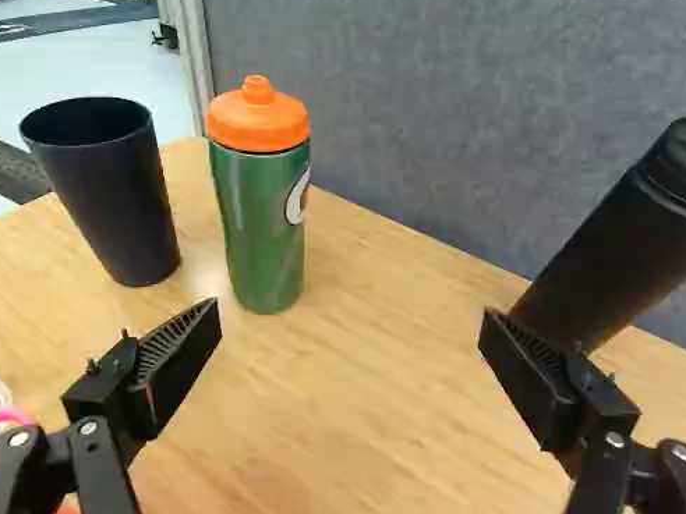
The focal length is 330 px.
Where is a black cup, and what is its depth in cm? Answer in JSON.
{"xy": [112, 191], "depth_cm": 26.6}
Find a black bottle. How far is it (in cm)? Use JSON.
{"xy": [637, 248], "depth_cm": 21.9}
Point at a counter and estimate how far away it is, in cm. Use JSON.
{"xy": [370, 421], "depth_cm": 28.4}
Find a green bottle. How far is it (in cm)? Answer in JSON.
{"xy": [261, 226], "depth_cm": 26.3}
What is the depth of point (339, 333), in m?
0.342
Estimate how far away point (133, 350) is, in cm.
12.5
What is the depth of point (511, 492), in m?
0.257
